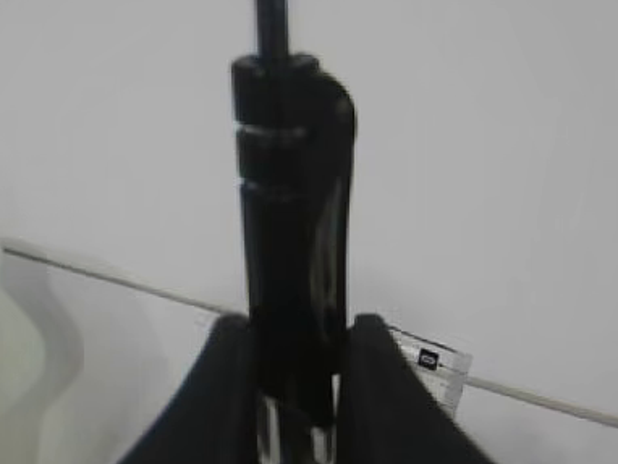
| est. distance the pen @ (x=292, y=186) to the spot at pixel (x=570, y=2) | 18.6 inches |
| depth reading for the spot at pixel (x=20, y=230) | 17.5 inches |
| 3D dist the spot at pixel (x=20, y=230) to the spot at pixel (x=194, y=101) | 5.2 inches |
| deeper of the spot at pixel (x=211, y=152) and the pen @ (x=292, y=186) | the spot at pixel (x=211, y=152) |
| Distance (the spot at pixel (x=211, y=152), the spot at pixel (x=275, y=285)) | 14.4 inches |
